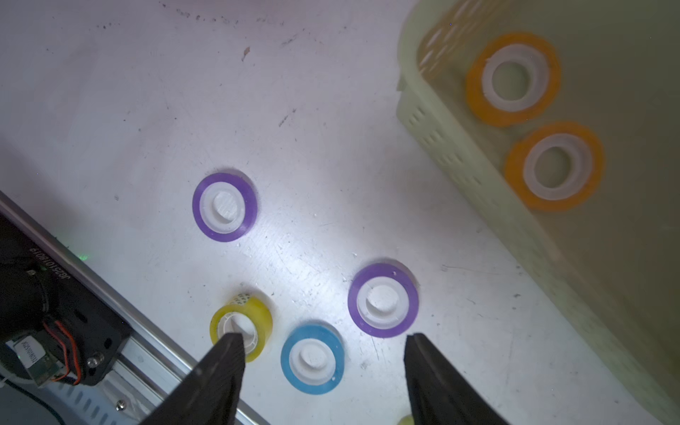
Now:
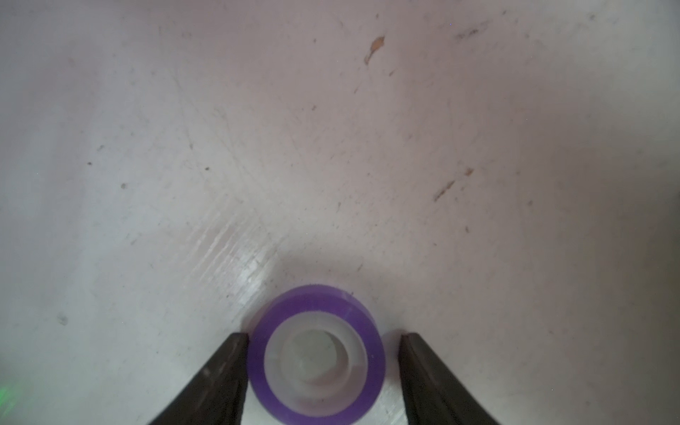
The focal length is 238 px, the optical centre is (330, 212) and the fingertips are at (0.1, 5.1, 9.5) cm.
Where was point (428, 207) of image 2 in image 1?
[276, 129]
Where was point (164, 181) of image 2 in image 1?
[157, 126]
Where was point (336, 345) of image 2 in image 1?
[237, 200]
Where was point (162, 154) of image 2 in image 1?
[155, 113]
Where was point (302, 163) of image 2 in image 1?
[217, 112]
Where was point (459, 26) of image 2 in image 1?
[283, 38]
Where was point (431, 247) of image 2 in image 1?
[280, 149]
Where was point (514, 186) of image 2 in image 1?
[316, 116]
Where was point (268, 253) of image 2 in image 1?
[205, 157]
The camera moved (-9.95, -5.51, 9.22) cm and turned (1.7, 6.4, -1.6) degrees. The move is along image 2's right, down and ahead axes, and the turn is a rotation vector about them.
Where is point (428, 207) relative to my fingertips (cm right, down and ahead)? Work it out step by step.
In image 1: (276, 129)
Lens distortion: small
Without the rotation = (276, 129) rotated by (-1.7, -6.4, 1.6) degrees = (250, 132)
Parallax in x = 250 - 428 = -178 px
Pixels from centre = 250 - 330 = -80 px
Depth = (focal length * move right - pixels from centre * move ahead) / parallax = (238 * (-9.95) - (-80) * 9.22) / (-178) = (-2368.1 - (-737.6)) / (-178) = -1630.5 / (-178) = 9.2 cm
Right of the camera = (x - centre x) * depth / focal length = (428 - 330) * 9.2 / 238 = 3.8 cm
Down from the camera = (y - centre y) * depth / focal length = (207 - 212) * 9.2 / 238 = -0.2 cm
Offset = (right, down, depth) - fingertips = (3.8, -0.2, 9.2) - (0.1, 5.1, 9.5) = (3.7, -5.3, -0.3) cm
Is that point where the fingertips would close? no
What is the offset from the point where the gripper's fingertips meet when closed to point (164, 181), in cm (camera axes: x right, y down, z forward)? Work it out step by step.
In image 1: (157, 126)
Lens distortion: small, but non-square pixels can throw off triangulation
Depth ≈ 9.2 cm
Right of the camera = (x - centre x) * depth / focal length = (164 - 330) * 9.2 / 238 = -6.4 cm
Down from the camera = (y - centre y) * depth / focal length = (181 - 212) * 9.2 / 238 = -1.2 cm
Offset = (right, down, depth) - fingertips = (-6.4, -1.2, 9.2) - (0.1, 5.1, 9.5) = (-6.5, -6.3, -0.3) cm
Is that point where the fingertips would close? no
